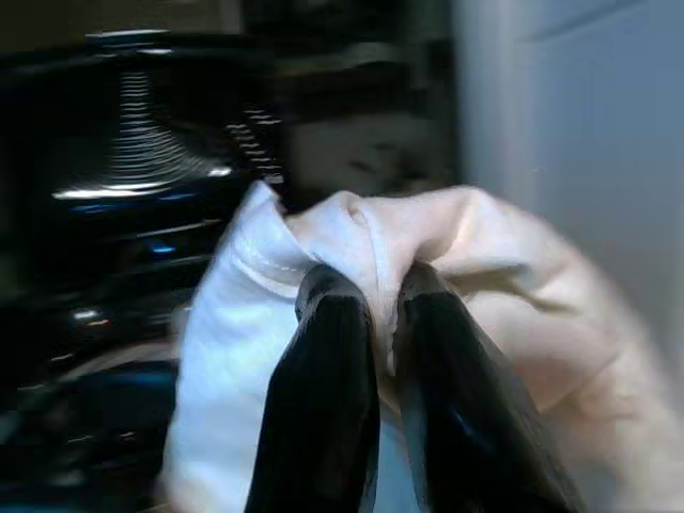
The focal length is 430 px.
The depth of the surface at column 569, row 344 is 10.1 cm.
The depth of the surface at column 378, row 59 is 87.7 cm.
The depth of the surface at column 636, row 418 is 9.8 cm.
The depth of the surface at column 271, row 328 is 11.5 cm.
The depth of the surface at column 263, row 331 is 11.6 cm.
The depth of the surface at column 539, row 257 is 10.4 cm.
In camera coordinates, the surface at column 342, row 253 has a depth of 8.6 cm.
